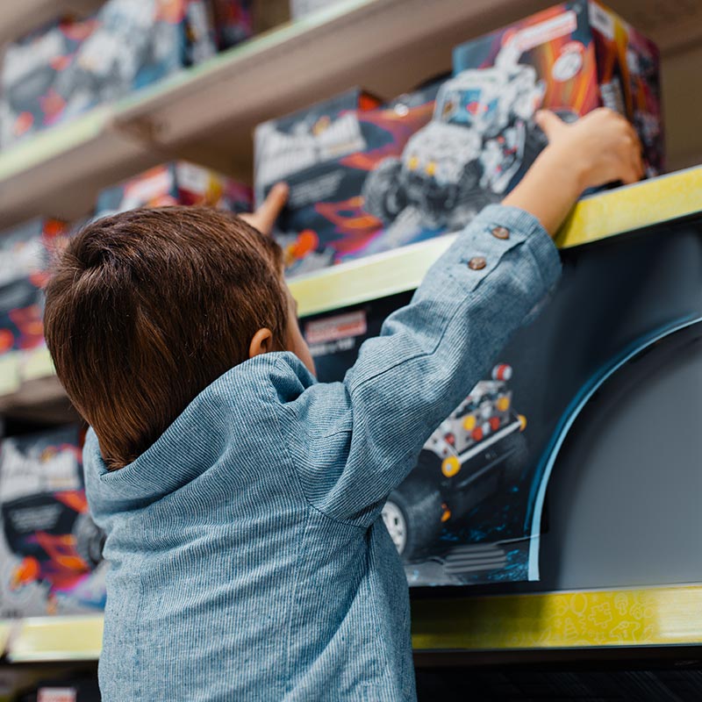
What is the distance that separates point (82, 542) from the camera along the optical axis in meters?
1.17

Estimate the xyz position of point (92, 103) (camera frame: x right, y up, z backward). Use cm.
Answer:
(-40, 38, -139)

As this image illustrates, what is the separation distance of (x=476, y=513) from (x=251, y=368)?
264 mm

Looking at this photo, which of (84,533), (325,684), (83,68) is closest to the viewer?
(325,684)

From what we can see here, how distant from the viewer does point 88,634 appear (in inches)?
40.1

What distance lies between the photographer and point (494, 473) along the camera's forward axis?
0.78 metres

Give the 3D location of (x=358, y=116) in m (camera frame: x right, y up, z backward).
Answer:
(0.01, 0.26, -1.01)

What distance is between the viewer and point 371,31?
1.10 metres

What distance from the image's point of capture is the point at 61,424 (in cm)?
153

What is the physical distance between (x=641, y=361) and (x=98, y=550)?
749 millimetres

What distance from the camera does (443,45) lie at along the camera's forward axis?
113 centimetres

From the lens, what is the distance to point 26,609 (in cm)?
121

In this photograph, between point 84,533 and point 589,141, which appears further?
point 84,533

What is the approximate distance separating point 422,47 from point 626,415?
622 mm

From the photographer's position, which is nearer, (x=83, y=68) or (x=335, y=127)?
(x=335, y=127)

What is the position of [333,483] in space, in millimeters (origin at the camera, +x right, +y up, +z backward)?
(-12, -92, -623)

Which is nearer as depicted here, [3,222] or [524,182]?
[524,182]

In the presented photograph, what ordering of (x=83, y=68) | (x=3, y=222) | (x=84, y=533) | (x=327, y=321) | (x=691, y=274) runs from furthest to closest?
(x=3, y=222), (x=83, y=68), (x=84, y=533), (x=327, y=321), (x=691, y=274)

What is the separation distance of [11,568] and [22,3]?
102 cm

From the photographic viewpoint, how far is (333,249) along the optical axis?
3.34 ft

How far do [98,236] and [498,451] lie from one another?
377 millimetres

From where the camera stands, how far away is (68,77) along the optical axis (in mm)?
1437

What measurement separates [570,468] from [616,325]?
0.12m
